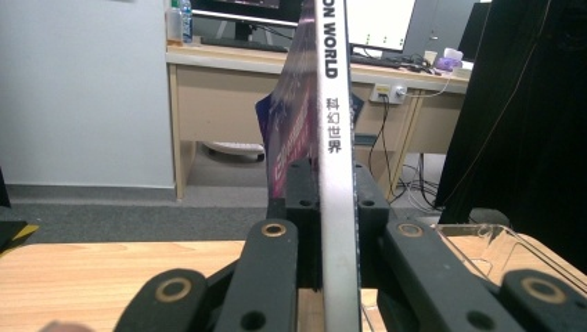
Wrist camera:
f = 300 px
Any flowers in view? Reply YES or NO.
NO
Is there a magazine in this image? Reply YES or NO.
YES
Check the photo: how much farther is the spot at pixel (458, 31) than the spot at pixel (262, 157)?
The spot at pixel (458, 31) sits 4.4 ft further back.
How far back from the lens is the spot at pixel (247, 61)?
I'd say 4.2 ft.
